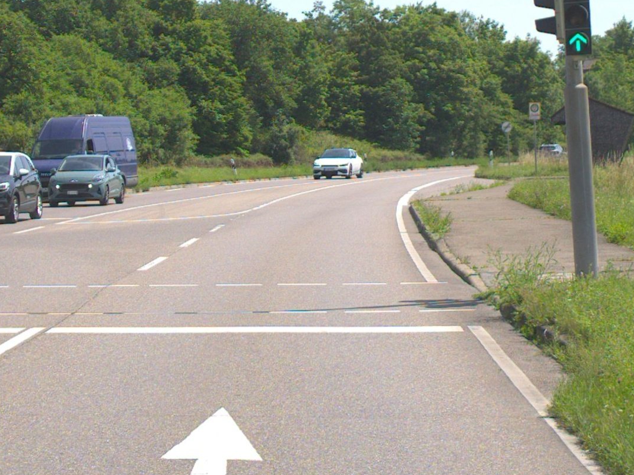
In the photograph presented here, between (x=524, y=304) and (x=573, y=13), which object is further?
(x=573, y=13)

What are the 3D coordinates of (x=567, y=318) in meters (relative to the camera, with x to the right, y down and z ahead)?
(1.94, 0.62, 15.75)

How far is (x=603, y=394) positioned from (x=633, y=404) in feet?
1.91

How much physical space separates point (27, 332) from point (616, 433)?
7607 millimetres

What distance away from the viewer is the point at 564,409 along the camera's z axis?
1200 centimetres

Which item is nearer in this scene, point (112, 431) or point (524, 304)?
point (112, 431)

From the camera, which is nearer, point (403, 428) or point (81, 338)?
point (403, 428)

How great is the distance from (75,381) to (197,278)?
414 inches

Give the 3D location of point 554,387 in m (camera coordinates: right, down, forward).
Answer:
(1.53, 0.96, 13.08)

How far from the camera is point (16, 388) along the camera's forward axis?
1280 cm

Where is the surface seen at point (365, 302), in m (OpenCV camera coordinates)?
(0.48, 0.64, 20.13)

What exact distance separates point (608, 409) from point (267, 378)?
325 cm

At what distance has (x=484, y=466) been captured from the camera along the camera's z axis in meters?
9.89

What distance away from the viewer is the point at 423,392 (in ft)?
41.9

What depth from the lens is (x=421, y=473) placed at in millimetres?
9745

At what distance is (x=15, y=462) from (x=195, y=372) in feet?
13.2

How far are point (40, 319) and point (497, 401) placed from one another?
22.3ft

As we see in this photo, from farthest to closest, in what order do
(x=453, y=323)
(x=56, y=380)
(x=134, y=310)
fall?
(x=134, y=310) > (x=453, y=323) > (x=56, y=380)

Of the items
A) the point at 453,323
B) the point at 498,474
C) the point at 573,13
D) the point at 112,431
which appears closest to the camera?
the point at 498,474

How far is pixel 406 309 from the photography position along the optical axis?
62.1ft

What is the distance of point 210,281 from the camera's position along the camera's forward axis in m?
23.3

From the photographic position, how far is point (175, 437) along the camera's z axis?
1076 centimetres

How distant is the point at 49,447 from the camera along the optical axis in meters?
10.3
